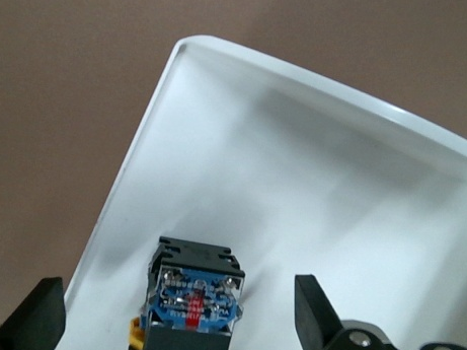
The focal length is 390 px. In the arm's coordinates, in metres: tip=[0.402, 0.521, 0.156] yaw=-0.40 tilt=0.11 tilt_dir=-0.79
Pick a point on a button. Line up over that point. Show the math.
Button: pixel (195, 299)
Where the gripper would land: (179, 282)
Error right in the image: about 0.005 m
Error up in the image: about 0.003 m
Image right, in the arm's axes = (cos(yaw), sin(yaw)) = (cos(-0.40), sin(-0.40)) = (0.921, -0.389)
Image up, in the arm's axes = (-sin(yaw), cos(yaw)) = (0.389, 0.921)
Move = error right * image right + error up * image up = 0.005 * (0.921, -0.389) + 0.003 * (0.389, 0.921) = (0.006, 0.001) m
Goal = tip + move = (0.402, 0.521) + (0.006, 0.001) = (0.408, 0.522) m
Length of the move = sqrt(0.006^2 + 0.001^2) = 0.006 m
Lined up to begin with (within 0.02 m)? 0.006 < 0.02, so yes
